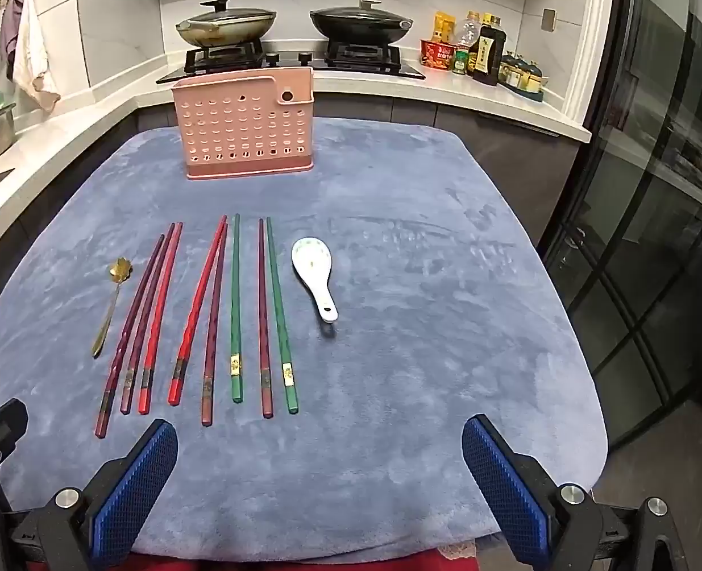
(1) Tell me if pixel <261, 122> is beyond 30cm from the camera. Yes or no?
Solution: Yes
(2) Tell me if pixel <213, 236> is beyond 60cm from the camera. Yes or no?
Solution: No
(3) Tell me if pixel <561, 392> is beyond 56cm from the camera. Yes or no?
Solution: No
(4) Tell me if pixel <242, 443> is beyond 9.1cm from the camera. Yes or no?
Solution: Yes
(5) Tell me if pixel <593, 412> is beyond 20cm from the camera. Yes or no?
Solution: Yes
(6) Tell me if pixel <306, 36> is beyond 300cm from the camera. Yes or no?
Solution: No
